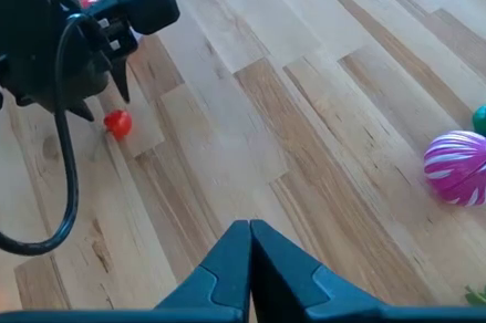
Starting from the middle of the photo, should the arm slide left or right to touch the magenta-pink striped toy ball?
Right

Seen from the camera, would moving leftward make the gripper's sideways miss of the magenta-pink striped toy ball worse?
Yes

